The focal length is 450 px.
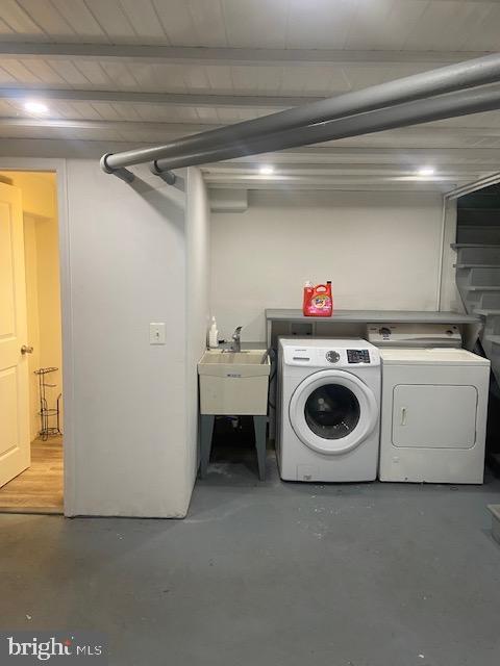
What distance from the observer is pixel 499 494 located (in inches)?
123

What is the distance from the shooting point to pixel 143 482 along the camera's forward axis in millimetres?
2697

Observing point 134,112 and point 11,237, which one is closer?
point 134,112

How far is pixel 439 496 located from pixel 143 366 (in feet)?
7.16

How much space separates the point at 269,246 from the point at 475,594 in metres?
2.93

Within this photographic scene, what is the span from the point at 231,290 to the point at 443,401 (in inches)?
78.2

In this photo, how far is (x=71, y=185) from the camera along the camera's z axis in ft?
8.20

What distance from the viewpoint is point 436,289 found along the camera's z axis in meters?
4.07

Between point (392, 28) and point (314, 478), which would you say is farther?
point (314, 478)

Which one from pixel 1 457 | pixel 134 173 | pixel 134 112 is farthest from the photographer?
pixel 1 457

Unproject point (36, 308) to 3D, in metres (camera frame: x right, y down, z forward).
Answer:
(-1.95, -0.22, 4.08)

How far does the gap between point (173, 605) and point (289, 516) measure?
3.25 feet

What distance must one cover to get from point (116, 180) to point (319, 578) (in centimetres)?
235

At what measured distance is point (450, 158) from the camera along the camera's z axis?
2.80 meters

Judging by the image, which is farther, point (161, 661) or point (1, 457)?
point (1, 457)

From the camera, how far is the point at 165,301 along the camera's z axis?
258 centimetres

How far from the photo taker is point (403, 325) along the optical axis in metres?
3.82

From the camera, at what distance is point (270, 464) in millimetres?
3576

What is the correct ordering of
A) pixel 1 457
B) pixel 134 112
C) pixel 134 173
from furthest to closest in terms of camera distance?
pixel 1 457 > pixel 134 173 > pixel 134 112

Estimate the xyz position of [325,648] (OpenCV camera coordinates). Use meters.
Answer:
(0.30, 1.26, 1.77)

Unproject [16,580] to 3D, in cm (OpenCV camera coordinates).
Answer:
(-113, 120, 216)

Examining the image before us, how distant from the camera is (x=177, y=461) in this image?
8.82ft

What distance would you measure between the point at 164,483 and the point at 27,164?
6.55 ft
